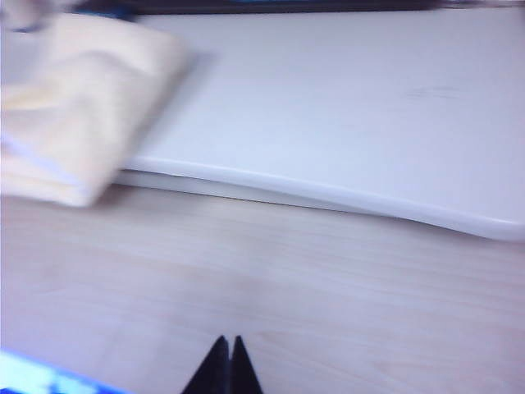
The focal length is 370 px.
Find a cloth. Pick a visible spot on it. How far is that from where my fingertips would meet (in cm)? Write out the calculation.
Where the fingertips would meet: pixel (232, 341), depth ~ 9.6 cm
Cloth: pixel (74, 122), depth ~ 29.8 cm
Forward = object depth - fingertip depth = 29.8 - 9.6 = 20.2 cm
Right of the fingertips ~ -14.5 cm
Down from the fingertips ~ -9.5 cm
Distance = sqrt(forward**2 + right**2 + down**2) = sqrt(20.2**2 + (-14.5)**2 + (-9.5)**2) = 26.6 cm
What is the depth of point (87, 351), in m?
0.266
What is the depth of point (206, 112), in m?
0.339
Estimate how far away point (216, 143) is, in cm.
30.6
